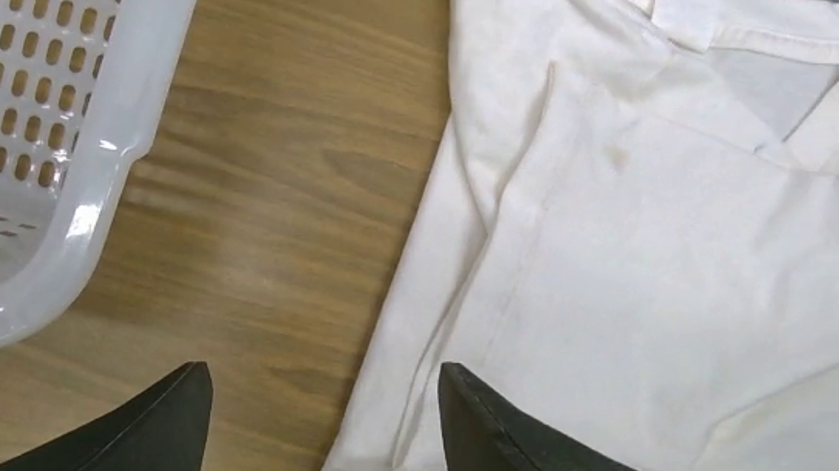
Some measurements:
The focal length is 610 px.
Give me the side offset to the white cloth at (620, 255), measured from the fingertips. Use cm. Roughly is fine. right 13 cm
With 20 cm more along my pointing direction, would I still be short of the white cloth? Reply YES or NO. NO
